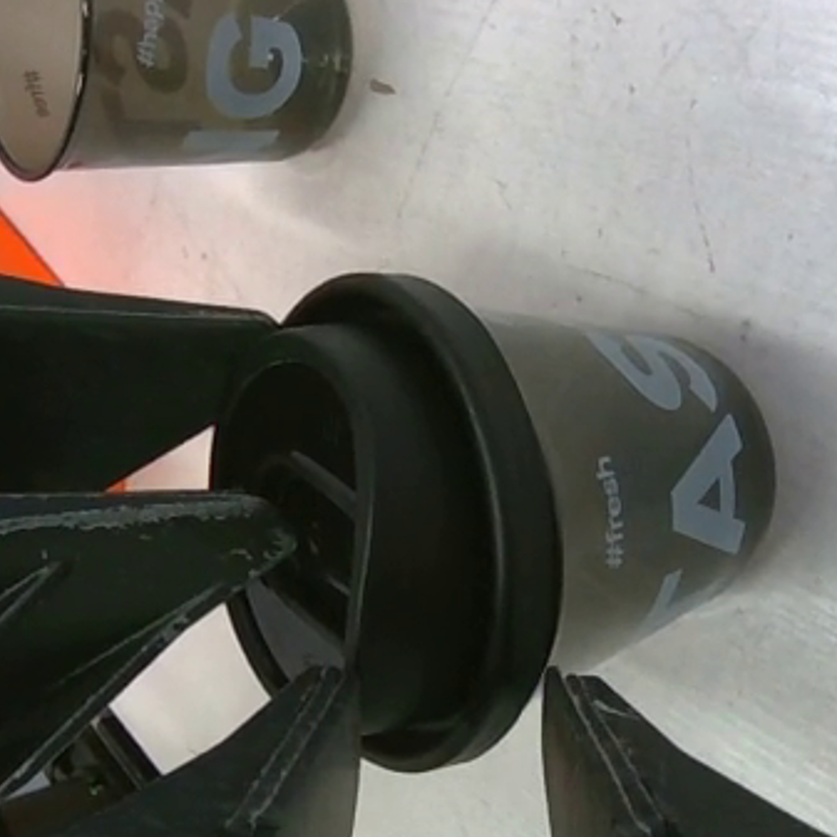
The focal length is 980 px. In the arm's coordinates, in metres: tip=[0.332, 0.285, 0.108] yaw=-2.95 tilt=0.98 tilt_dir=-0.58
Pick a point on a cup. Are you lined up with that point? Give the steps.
Cup: at (117, 50)
Where the gripper would land if it went straight down: (457, 646)
Gap right in the image ≈ -0.145 m
Gap up in the image ≈ 0.111 m
Image right, in the arm's axes = (cos(yaw), sin(yaw)) = (cos(-2.95), sin(-2.95)) = (-0.982, -0.190)
Image up, in the arm's axes = (-sin(yaw), cos(yaw)) = (0.190, -0.982)
Move = gap right · image right + gap up · image up = -0.145 · (-0.982, -0.190) + 0.111 · (0.190, -0.982) = (0.163, -0.081) m
New position = tip + move = (0.332, 0.285) + (0.163, -0.081) = (0.495, 0.204) m
Distance to move = √(0.163² + (-0.081)²) = 0.182 m
Lined up (within 0.02 m)? 0.182 ≥ 0.02, so no
